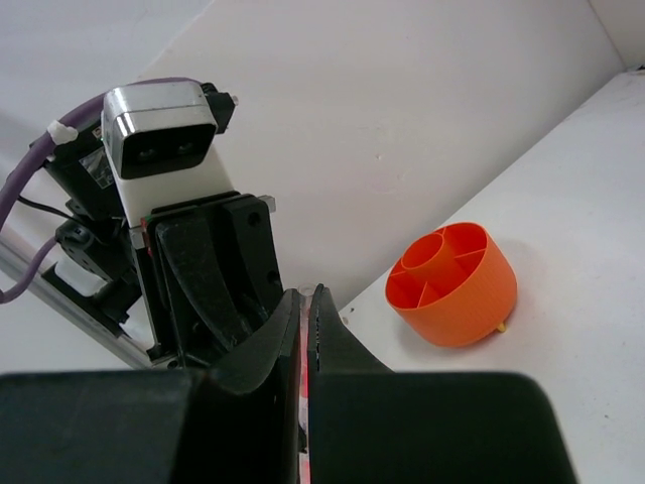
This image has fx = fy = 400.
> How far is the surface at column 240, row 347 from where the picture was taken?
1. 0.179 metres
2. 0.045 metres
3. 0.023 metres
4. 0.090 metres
4
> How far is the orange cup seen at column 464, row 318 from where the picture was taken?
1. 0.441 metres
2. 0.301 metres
1
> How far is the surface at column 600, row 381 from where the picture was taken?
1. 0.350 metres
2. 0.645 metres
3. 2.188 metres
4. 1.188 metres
1
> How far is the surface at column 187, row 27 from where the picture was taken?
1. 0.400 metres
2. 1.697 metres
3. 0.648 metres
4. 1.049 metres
3
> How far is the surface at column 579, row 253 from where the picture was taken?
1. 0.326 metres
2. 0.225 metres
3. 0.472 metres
3
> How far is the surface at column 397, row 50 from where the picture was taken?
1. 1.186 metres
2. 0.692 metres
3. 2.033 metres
2
